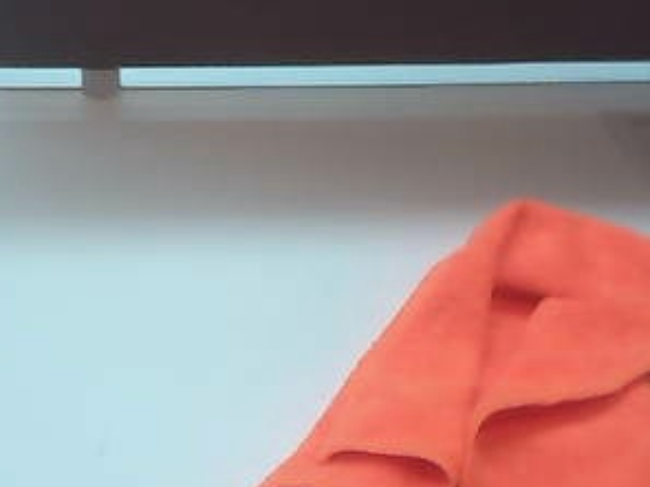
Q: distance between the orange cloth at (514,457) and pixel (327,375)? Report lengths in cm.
8.9 centimetres
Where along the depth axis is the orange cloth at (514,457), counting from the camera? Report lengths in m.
0.408 metres
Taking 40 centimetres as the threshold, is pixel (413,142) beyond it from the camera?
Yes
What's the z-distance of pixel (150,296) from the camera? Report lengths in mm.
474 millimetres
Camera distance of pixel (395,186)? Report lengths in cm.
56.3 centimetres
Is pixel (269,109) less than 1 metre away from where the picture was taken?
Yes
